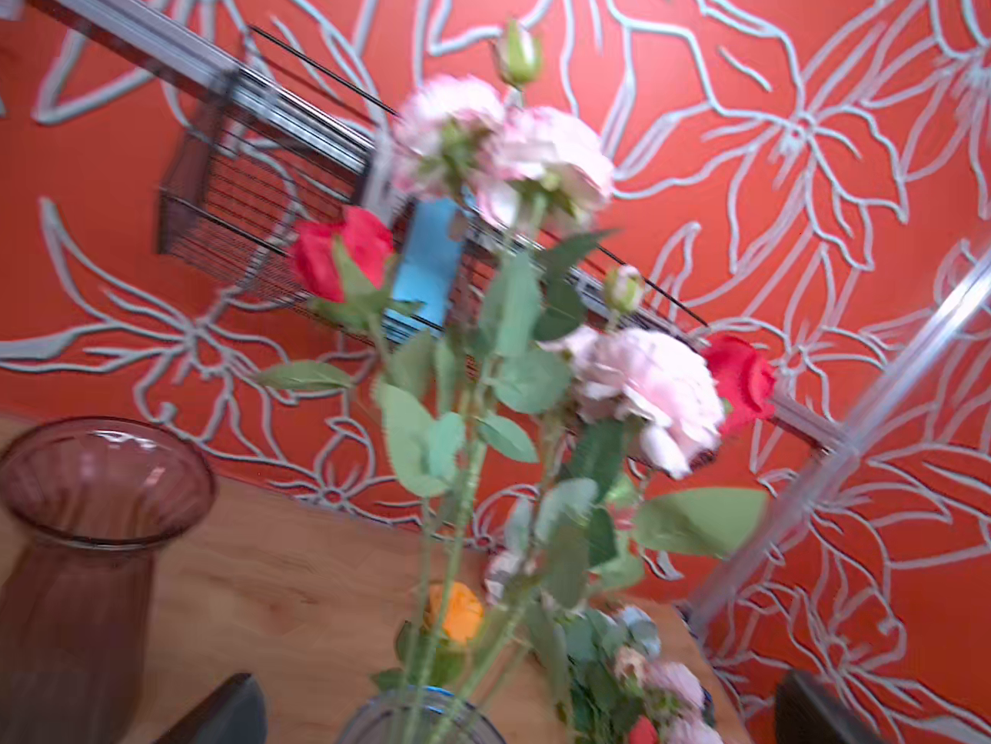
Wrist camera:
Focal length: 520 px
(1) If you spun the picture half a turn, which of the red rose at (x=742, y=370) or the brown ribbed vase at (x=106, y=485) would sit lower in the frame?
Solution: the red rose
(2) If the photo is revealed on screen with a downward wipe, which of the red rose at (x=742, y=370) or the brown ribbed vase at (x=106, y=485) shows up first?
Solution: the red rose
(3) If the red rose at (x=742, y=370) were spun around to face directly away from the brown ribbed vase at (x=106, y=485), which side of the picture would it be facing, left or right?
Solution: right
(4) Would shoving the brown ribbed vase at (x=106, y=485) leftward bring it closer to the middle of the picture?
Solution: no
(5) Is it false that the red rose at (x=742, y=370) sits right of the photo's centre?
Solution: no
